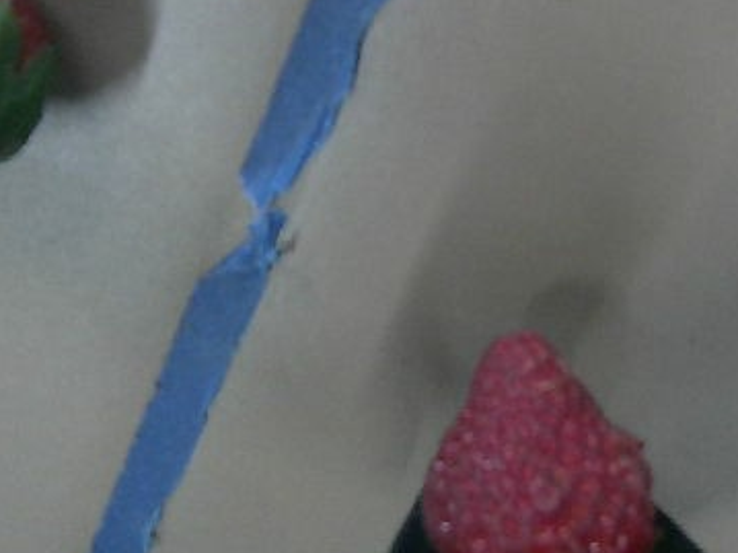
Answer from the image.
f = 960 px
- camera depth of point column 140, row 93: 13.2 cm
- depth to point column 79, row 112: 13.4 cm
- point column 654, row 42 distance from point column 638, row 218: 2.6 cm
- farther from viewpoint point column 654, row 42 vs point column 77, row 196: point column 77, row 196
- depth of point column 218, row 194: 13.8 cm
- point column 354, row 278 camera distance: 14.2 cm
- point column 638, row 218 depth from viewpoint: 13.2 cm
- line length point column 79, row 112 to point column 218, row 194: 2.2 cm
